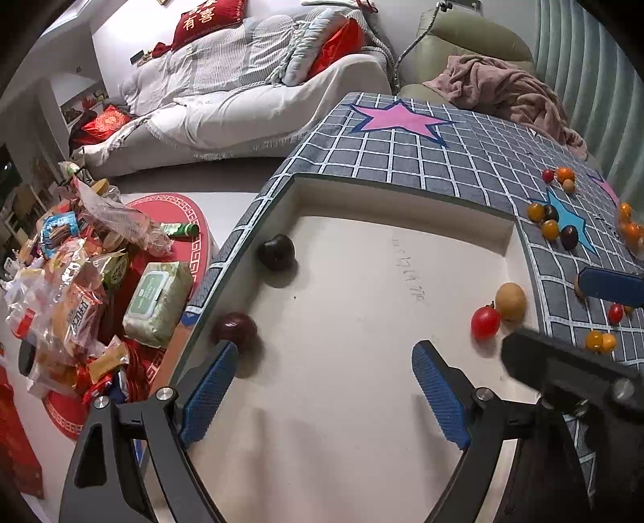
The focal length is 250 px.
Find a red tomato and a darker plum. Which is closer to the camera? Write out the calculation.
Red tomato: pixel (485, 322), depth ~ 13.2 cm
Darker plum: pixel (276, 252), depth ~ 17.6 cm
Comparison: 13.2 < 17.6
Answer: red tomato
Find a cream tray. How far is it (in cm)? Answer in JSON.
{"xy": [403, 208], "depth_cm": 20.1}
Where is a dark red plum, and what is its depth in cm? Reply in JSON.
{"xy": [234, 330], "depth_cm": 13.9}
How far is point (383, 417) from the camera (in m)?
0.12
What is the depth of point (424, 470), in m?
0.10
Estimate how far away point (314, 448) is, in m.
0.12
